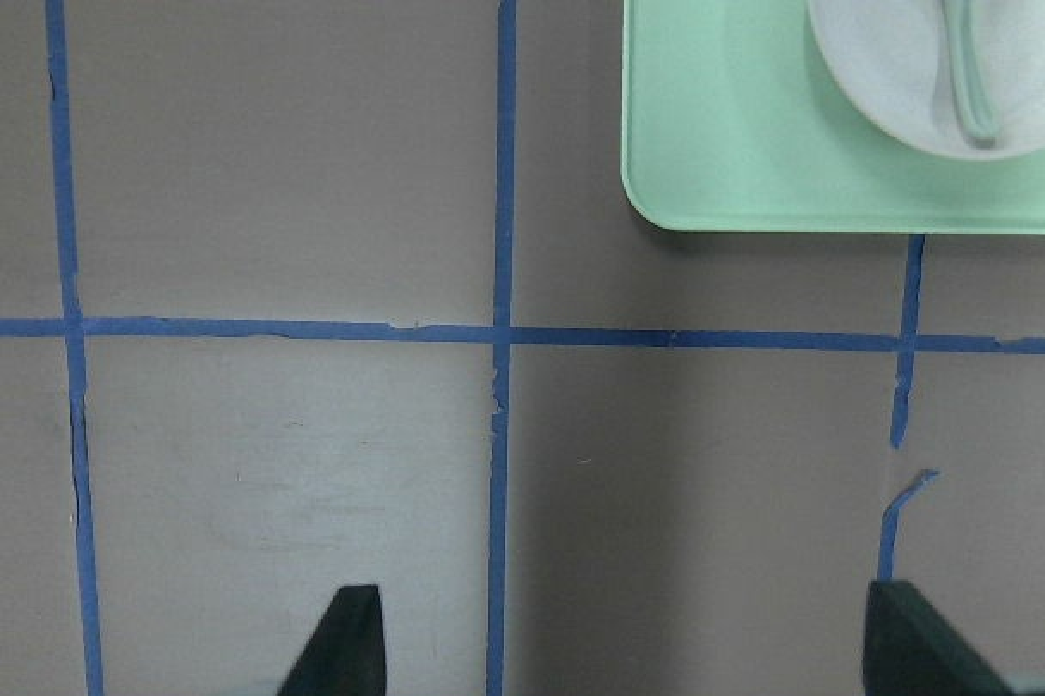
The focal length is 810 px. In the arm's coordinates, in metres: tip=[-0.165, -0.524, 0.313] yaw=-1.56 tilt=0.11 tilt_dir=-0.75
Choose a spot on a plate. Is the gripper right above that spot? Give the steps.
Plate: pixel (884, 47)
Going straight down, the gripper lands at: (556, 409)
Error right in the picture ≈ 0.180 m
Error up in the picture ≈ 0.196 m
Picture right, in the arm's axes = (cos(yaw), sin(yaw)) = (cos(-1.56), sin(-1.56)) = (0.011, -1.000)
Picture up, in the arm's axes = (-sin(yaw), cos(yaw)) = (1.000, 0.011)
Move = error right * picture right + error up * picture up = 0.180 * (0.011, -1.000) + 0.196 * (1.000, 0.011) = (0.198, -0.178) m
New position = tip + move = (-0.165, -0.524) + (0.198, -0.178) = (0.033, -0.702) m
Length of the move = sqrt(0.198^2 + (-0.178)^2) = 0.266 m
Lined up (within 0.02 m)? 0.266 >= 0.02, so no
